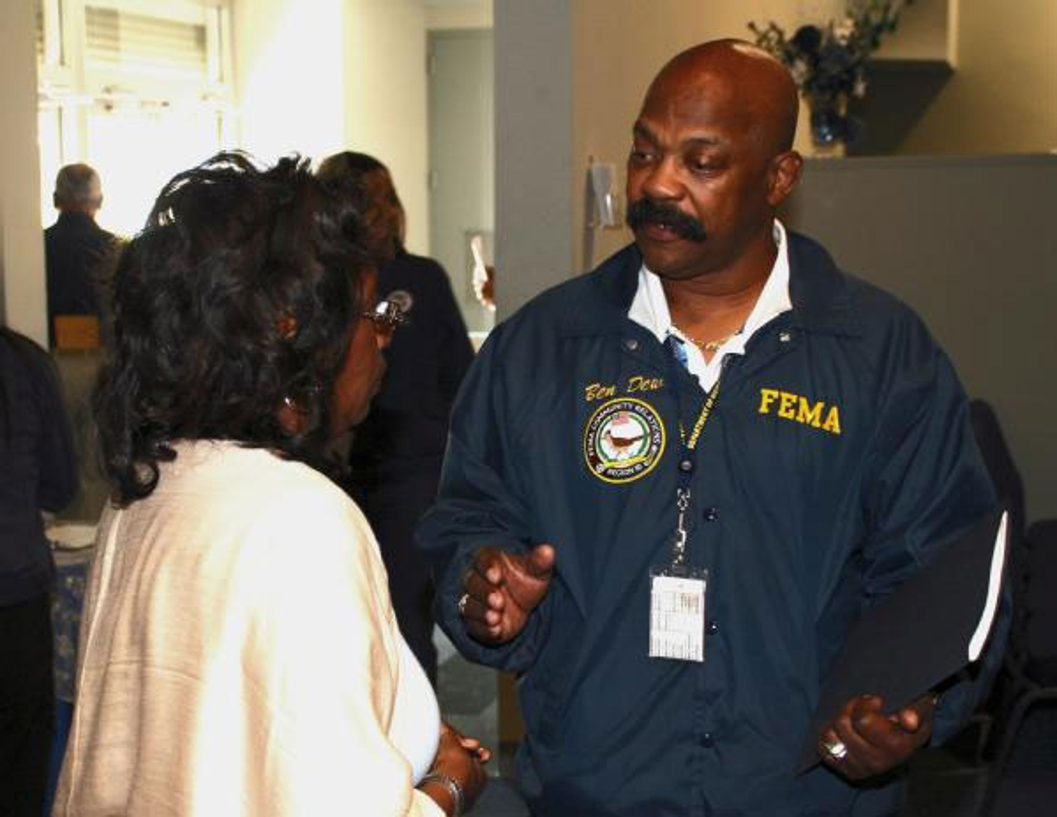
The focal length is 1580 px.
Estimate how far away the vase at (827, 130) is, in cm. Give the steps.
Opposite edges: (823, 103), (823, 155)
Actual span ≈ 21.3 cm
Span in pixels = 155 - 103 = 52 px
Distance from the camera = focal length * actual span / span in pixels = 1580 * 21.3 / 52 = 647.2 cm
